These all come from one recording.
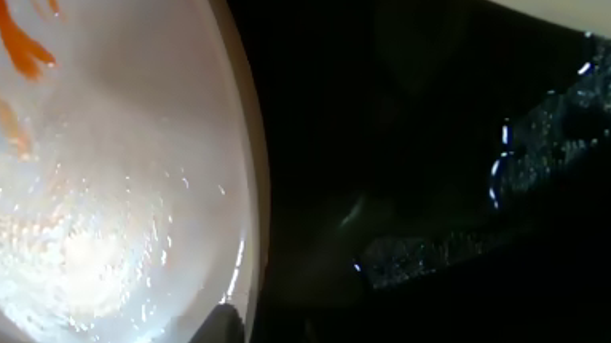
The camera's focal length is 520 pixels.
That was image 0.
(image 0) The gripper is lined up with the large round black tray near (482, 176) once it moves 4.0 cm right and 2.6 cm up.
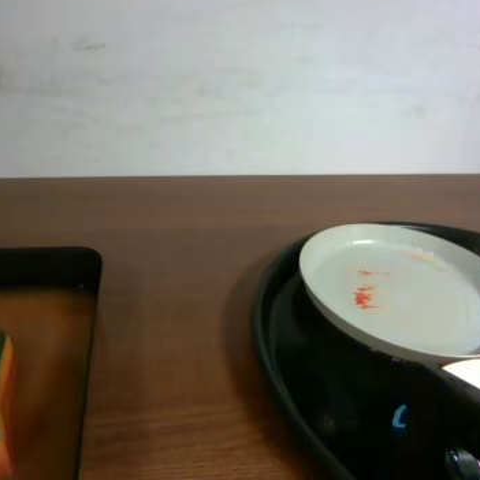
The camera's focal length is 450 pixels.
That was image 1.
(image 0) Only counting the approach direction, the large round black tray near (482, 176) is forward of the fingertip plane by 1.2 cm.
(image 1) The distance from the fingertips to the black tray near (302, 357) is 25.7 cm.
